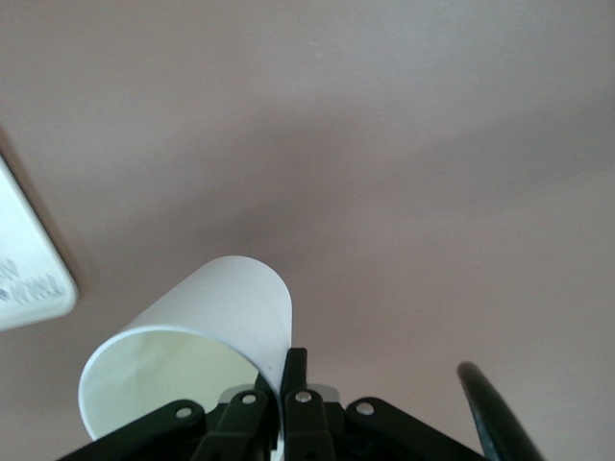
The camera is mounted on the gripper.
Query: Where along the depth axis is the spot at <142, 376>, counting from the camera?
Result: 6.0 in
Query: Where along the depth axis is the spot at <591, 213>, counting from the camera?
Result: 13.3 in
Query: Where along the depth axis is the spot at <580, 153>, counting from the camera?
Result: 12.5 in
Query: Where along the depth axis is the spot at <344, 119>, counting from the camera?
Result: 12.7 in
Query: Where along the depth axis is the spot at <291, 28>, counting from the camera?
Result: 11.8 in
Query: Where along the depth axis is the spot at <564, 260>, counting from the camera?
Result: 14.0 in
